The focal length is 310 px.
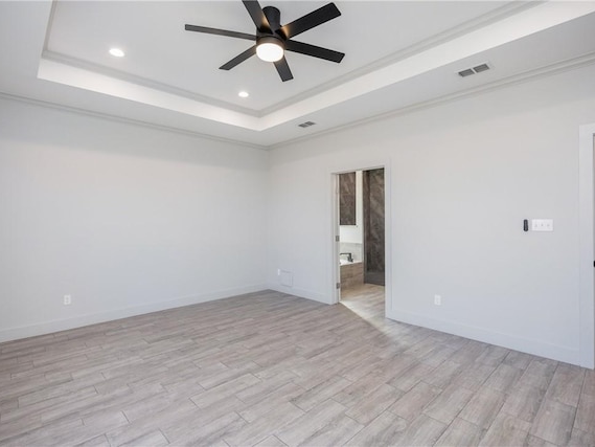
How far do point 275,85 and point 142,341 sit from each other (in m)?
3.44

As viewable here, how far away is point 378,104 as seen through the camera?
12.9 ft

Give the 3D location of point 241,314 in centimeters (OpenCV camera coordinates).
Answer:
(-83, 133, 461)

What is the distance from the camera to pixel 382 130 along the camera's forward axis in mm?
4405

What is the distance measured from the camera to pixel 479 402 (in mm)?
2393

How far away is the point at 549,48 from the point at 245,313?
452 cm

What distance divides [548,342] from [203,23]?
4405 mm

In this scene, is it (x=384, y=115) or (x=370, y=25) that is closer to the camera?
(x=370, y=25)

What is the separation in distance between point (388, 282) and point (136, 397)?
319 cm

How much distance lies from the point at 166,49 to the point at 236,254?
11.5 ft

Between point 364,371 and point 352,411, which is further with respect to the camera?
point 364,371

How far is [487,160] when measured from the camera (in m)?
3.47

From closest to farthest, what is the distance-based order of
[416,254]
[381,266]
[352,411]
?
1. [352,411]
2. [416,254]
3. [381,266]

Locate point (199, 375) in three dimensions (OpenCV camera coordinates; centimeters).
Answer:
(-89, 137, 284)

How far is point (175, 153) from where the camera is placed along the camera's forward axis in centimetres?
499

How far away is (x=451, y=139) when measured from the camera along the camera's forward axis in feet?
12.3

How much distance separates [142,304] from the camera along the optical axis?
464cm

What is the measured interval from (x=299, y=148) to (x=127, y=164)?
2.76m

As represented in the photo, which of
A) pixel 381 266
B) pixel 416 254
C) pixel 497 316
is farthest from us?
pixel 381 266

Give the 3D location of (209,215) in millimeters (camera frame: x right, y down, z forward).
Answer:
(-1514, -144, 5405)

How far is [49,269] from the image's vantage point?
3.87 meters

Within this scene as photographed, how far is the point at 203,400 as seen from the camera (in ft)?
8.01

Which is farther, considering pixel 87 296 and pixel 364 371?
pixel 87 296
